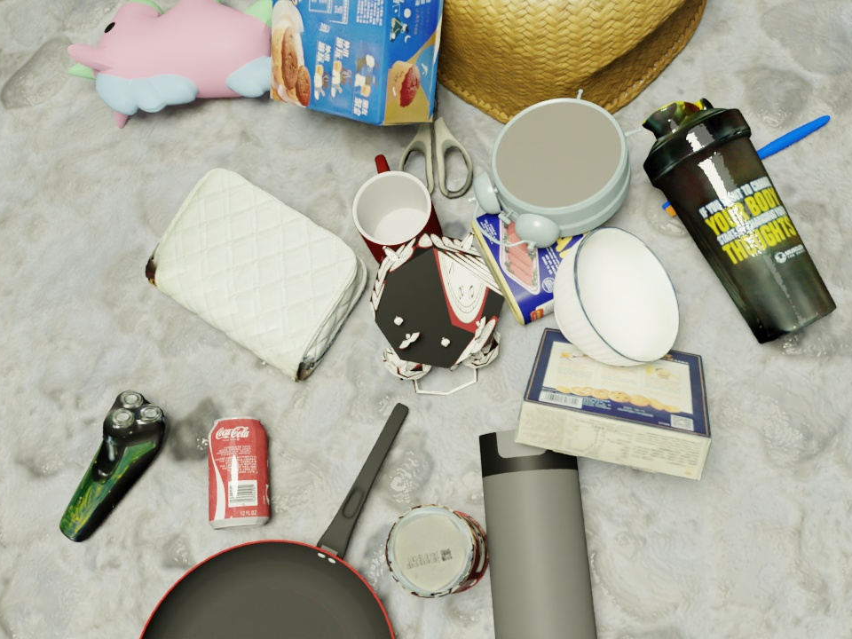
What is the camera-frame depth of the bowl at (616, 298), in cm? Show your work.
Opposite edges: (616, 227), (616, 366)
Actual size across the view ≈ 11.7 cm
Apparent size = 366 - 227 = 139 px
Focal length ≈ 810 px
Distance from the camera = focal length * actual size / apparent size = 810 * 11.7 / 139 = 68.2 cm
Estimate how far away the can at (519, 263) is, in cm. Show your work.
Opposite edges: (473, 234), (583, 235)
Actual size across the view ≈ 10.3 cm
Apparent size = sqrt((583 - 473)^2 + (235 - 234)^2) = 110 px
Distance from the camera = focal length * actual size / apparent size = 810 * 10.3 / 110 = 75.8 cm
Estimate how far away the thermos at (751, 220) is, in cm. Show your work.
Opposite edges: (674, 101), (786, 333)
Actual size across the view ≈ 22.8 cm
Apparent size = sqrt((786 - 674)^2 + (333 - 101)^2) = 258 px
Distance from the camera = focal length * actual size / apparent size = 810 * 22.8 / 258 = 71.6 cm
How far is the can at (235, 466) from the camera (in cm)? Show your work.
Opposite edges: (236, 417), (239, 526)
Actual size across the view ≈ 10.0 cm
Apparent size = sqrt((239 - 236)^2 + (526 - 417)^2) = 109 px
Distance from the camera = focal length * actual size / apparent size = 810 * 10.0 / 109 = 74.3 cm
